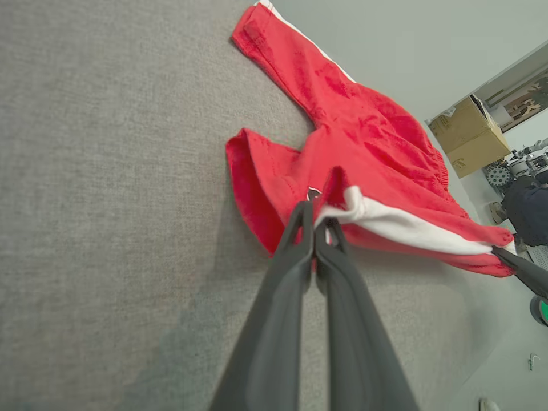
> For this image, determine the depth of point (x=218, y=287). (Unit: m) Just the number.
0.135
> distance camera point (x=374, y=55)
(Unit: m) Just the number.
0.754
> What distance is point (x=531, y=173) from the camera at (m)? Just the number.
2.050
